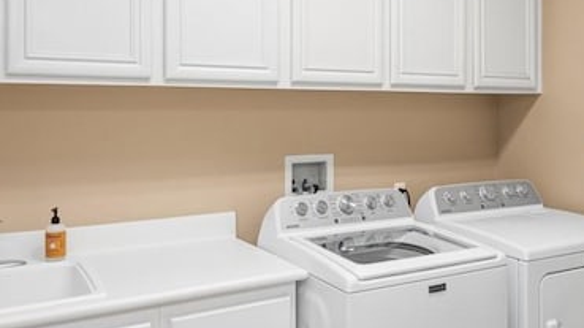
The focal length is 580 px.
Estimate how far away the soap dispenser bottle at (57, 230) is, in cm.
202.3
